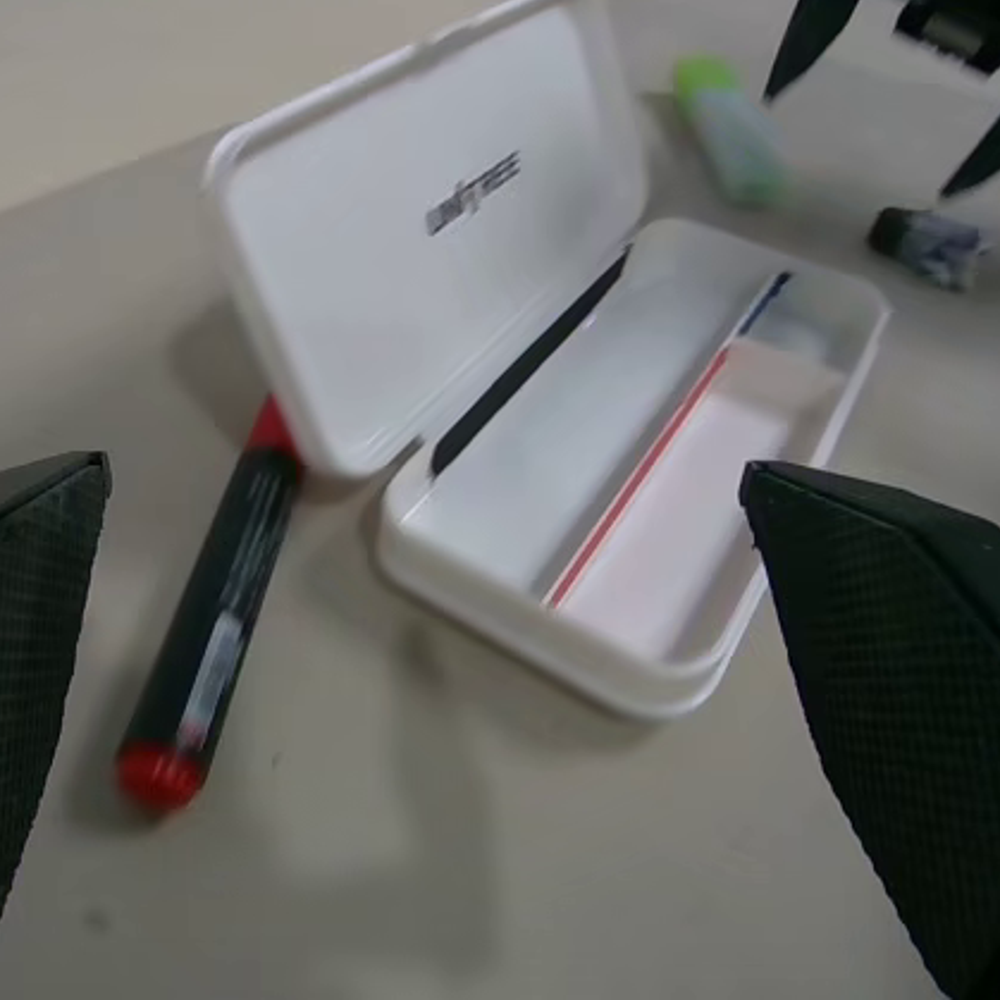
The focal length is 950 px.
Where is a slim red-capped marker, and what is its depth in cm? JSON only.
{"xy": [168, 748], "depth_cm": 18.0}
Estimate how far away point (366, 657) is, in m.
0.217
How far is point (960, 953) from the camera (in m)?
0.067
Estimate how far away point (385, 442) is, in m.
0.237
